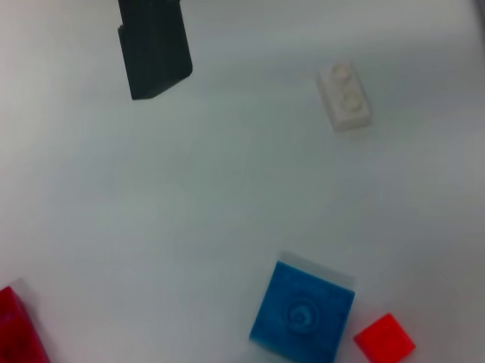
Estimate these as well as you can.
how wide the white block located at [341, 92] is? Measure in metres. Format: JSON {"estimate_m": 0.02}
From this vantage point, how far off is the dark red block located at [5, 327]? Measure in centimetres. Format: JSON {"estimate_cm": 20}
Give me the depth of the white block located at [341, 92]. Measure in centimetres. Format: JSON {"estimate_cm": 25}
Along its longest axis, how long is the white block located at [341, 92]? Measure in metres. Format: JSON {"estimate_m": 0.03}
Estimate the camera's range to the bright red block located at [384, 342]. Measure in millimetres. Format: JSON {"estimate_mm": 197}
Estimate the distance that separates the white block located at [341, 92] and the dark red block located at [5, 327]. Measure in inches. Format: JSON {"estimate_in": 7}
